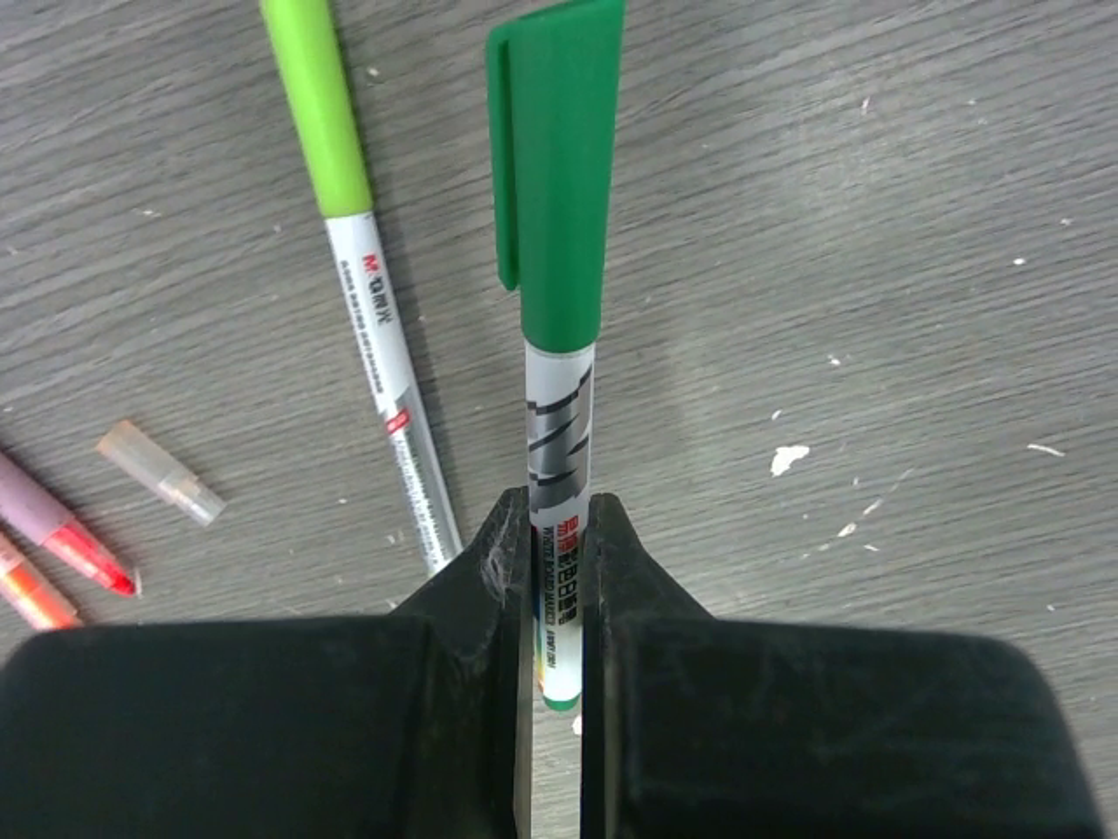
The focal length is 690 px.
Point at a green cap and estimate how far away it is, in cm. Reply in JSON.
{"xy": [552, 60], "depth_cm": 6.7}
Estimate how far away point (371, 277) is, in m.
0.146
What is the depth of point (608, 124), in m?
0.073
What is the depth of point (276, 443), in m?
0.176
